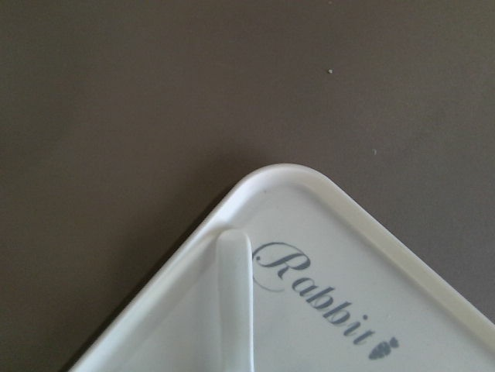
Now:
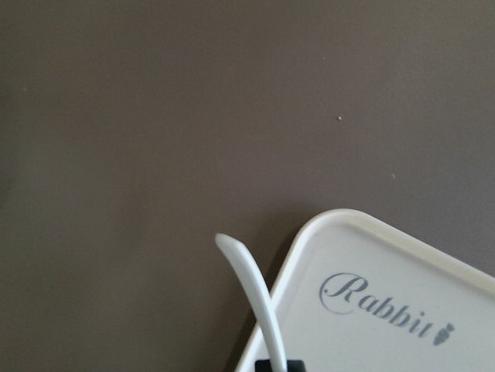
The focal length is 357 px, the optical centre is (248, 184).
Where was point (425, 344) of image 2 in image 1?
[358, 354]
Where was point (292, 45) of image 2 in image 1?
out of view
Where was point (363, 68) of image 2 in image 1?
[374, 23]
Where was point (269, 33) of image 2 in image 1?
out of view
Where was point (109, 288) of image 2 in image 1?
out of view
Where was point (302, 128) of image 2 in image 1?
[285, 69]
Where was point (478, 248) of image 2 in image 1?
[452, 260]
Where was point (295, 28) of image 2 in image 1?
out of view
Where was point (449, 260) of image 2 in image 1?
[414, 264]
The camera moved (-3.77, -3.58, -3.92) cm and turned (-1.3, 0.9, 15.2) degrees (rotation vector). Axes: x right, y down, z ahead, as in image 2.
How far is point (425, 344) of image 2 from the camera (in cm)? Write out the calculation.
In image 1: (358, 354)
Lens distortion: small
Without the rotation = (358, 354) rotated by (1.3, -0.9, -15.2) degrees = (390, 310)
Shift in x = 390 − 425 = -35 px
Pixels from centre = 390 − 248 = 142 px
Depth = (focal length × move right − pixels from centre × move ahead) ÷ shift = (357 × (-3.77) − 142 × (-3.92)) ÷ (-35) = (-1345.89 − (-556.64)) ÷ (-35) = -789.25 ÷ (-35) = 22.6 cm
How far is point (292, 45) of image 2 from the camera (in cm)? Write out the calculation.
In image 1: out of view, so can't triangulate
Depth ≈ 25.2 cm
